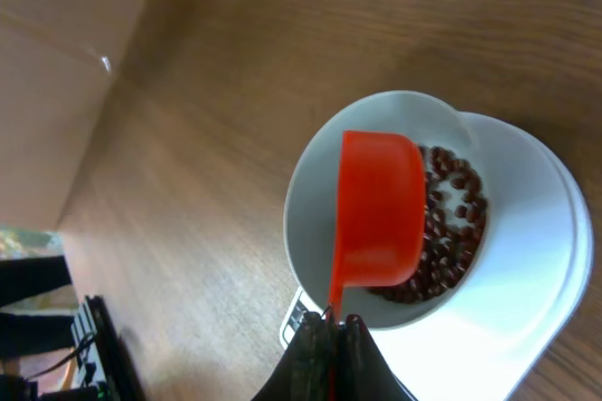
the scoop major axis length (mm) = 59
the scoop_width (mm) = 31
closer to viewer the scoop vs the scale = scoop
the white bowl observed depth (mm) = 194
